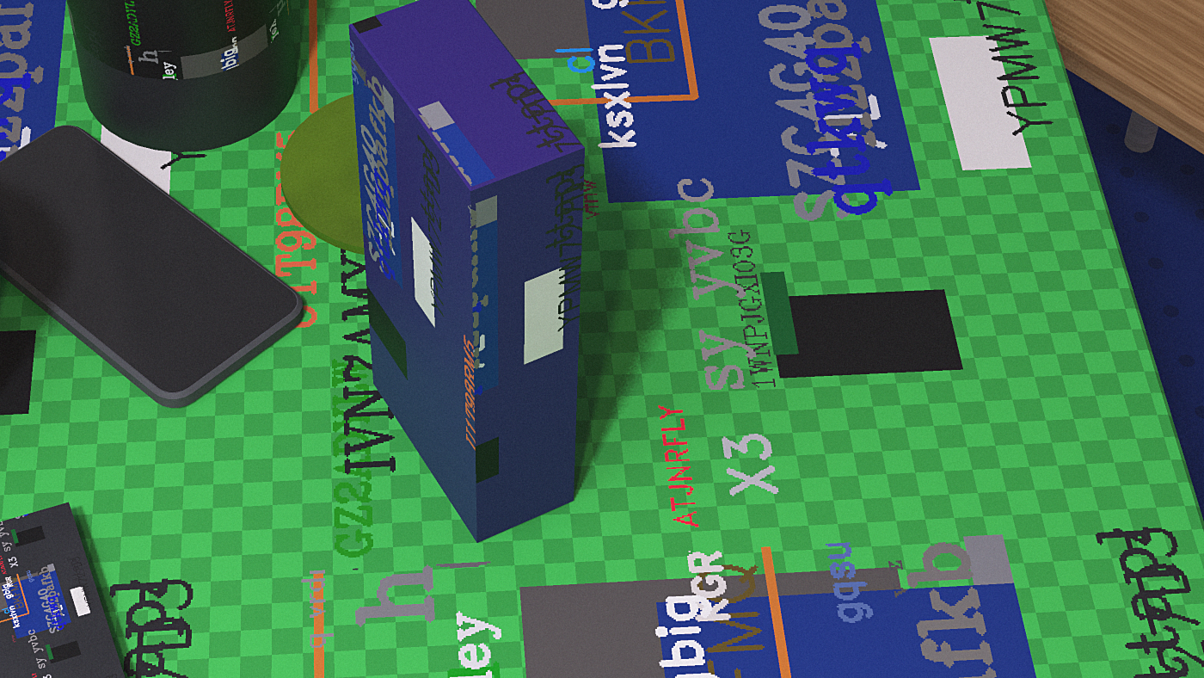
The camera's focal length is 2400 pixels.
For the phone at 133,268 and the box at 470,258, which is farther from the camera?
phone
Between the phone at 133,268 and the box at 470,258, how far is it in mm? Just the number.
228
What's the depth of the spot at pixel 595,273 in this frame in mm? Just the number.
932
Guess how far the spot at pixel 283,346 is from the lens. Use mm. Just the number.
903
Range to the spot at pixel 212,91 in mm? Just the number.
948
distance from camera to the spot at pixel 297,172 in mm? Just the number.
957
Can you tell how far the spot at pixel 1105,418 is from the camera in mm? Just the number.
892
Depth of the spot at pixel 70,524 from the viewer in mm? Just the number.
832
